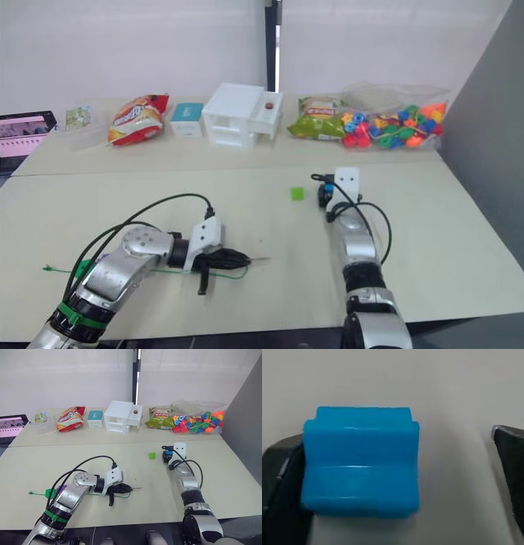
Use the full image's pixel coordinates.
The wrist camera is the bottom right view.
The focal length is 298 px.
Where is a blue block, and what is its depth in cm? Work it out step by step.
Location: (361, 460)
Opposite edges: (305, 461), (417, 463)
Size in pixels = √((417 − 305)² + (463 − 461)²) = 112 px
Physical size ≈ 3.2 cm
Distance from the camera = focal length × physical size / size in pixels = 298 × 3.2 / 112 = 8.5 cm
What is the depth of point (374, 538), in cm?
8.4
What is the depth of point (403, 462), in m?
0.09
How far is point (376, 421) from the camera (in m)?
0.08
